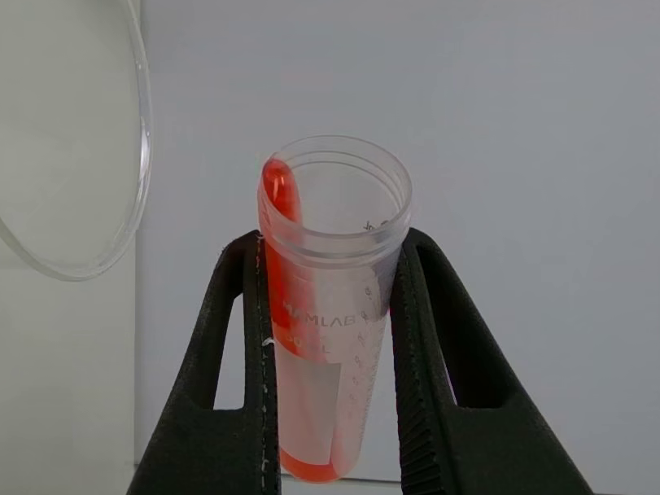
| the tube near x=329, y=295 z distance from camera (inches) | 4 |
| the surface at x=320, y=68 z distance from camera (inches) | 15 |
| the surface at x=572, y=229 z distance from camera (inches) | 14 |
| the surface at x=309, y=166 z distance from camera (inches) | 4 |
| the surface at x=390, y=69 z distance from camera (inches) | 15 |
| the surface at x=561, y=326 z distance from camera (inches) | 14 |
